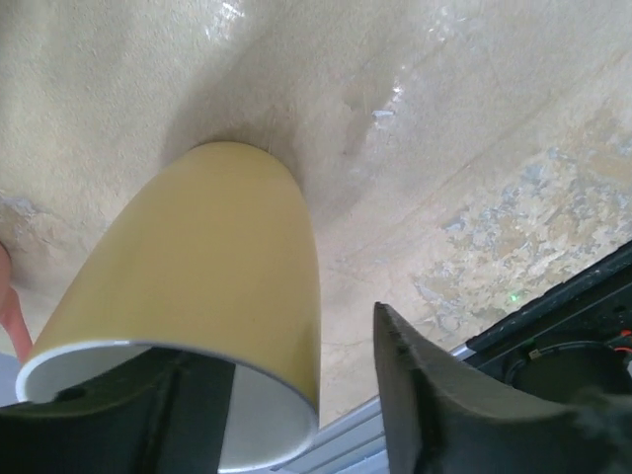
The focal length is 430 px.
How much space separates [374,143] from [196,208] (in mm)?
80

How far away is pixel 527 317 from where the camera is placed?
0.244 metres

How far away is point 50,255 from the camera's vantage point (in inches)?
8.88

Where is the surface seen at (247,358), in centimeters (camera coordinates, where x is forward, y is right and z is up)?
(9.5, -1.5, -2.7)

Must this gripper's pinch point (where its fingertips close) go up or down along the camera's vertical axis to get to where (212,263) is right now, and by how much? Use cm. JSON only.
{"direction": "up", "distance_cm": 1.9}

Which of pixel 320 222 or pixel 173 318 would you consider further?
pixel 320 222

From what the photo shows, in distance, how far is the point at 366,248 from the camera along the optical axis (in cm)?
21.2

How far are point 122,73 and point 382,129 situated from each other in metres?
0.099

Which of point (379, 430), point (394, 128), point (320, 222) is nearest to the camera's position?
point (394, 128)

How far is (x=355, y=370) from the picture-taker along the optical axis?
29.6cm

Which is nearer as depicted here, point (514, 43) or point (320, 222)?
point (514, 43)

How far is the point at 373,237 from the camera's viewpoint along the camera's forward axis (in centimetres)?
20.7

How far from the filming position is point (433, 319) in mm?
252

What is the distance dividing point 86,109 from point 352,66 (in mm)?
104

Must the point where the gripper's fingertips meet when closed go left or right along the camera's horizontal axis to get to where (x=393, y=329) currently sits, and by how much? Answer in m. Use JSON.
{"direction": "right", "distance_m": 0.024}

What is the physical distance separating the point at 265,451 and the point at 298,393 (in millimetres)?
49

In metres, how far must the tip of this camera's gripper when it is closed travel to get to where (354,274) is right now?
0.082

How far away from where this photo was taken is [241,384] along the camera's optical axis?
148 millimetres

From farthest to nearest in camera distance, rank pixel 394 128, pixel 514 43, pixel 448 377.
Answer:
pixel 394 128 → pixel 514 43 → pixel 448 377

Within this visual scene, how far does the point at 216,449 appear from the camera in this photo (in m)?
0.110

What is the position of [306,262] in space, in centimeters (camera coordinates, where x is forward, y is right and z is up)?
(13.8, -0.3, -0.8)

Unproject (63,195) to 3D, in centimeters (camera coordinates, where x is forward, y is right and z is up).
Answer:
(19.7, -11.5, 1.9)

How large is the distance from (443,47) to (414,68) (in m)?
0.012

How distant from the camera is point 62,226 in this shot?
211 millimetres

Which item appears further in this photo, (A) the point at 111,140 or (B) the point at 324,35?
(A) the point at 111,140

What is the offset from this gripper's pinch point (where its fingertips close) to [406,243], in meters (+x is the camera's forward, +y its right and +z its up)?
(0.061, 0.048, 0.022)

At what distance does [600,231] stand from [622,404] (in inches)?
7.92
